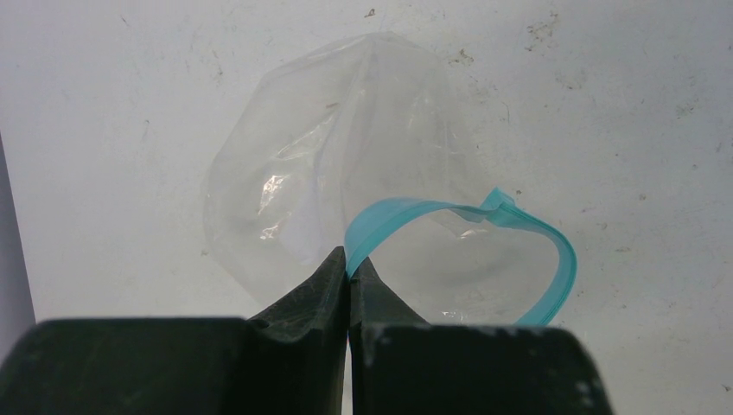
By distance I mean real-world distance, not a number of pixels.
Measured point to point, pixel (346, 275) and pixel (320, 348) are 0.052 metres apart.
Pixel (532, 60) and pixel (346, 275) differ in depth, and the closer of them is pixel (346, 275).
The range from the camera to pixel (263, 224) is 0.363 metres.
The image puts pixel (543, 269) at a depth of 0.314 metres.
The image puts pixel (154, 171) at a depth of 0.391 metres.
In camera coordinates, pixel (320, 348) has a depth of 0.066 metres.
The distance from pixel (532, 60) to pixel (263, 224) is 0.284 metres.
